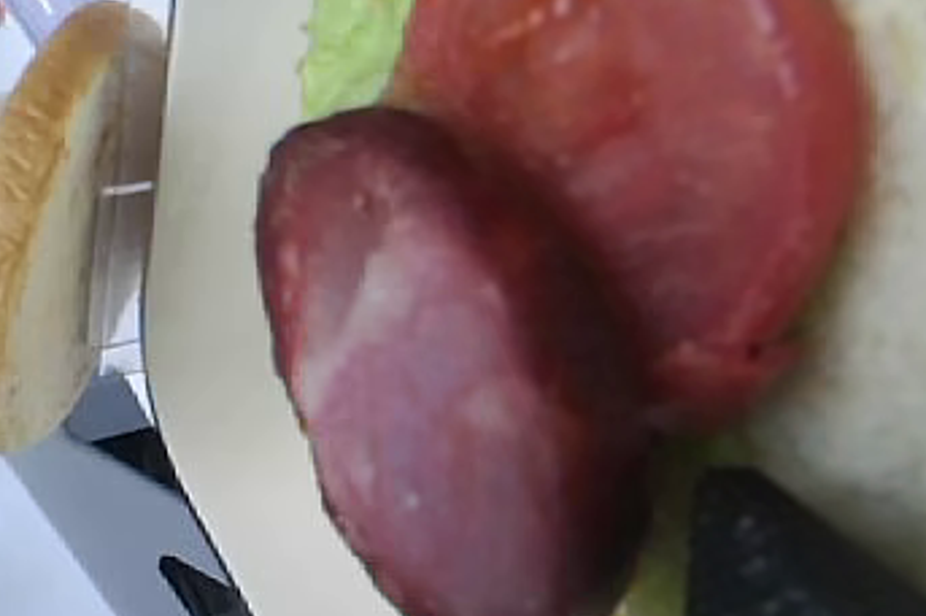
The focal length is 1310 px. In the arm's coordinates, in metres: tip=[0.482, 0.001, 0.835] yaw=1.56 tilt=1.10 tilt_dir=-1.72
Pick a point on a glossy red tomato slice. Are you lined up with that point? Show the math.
Glossy red tomato slice: pixel (616, 28)
Going straight down, the gripper lands at: (470, 527)
Error right in the image ≈ 0.002 m
Error up in the image ≈ 0.048 m
Image right, in the arm's axes = (cos(yaw), sin(yaw)) = (cos(1.56), sin(1.56)) = (0.011, 1.000)
Image up, in the arm's axes = (-sin(yaw), cos(yaw)) = (-1.000, 0.011)
Move = error right × image right + error up × image up = 0.002 × (0.011, 1.000) + 0.048 × (-1.000, 0.011) = (-0.048, 0.003) m
New position = tip + move = (0.482, 0.001) + (-0.048, 0.003) = (0.434, 0.004) m
Distance to move = √((-0.048)² + 0.003²) = 0.048 m
Lined up (within 0.02 m)? 0.048 ≥ 0.02, so no
